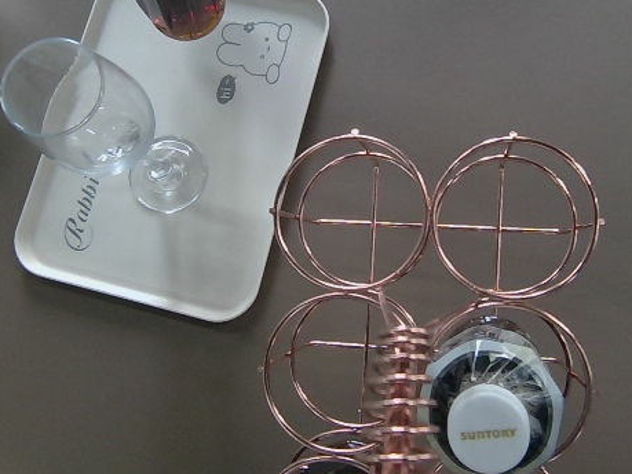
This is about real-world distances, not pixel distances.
- How long would a straight line from the point at (7, 324) to the point at (377, 324) be?
- 320 millimetres
- What is the depth value of the point at (377, 324)?
- 531 millimetres
- What distance separates the point at (6, 365) from the camera?
- 563 millimetres
- Estimate depth: the point at (185, 320).
- 551 millimetres
- What distance is the point at (533, 247) from the camera at?
- 524 millimetres
- What depth would a depth sensor at the camera report for the point at (277, 192)?
- 526 millimetres
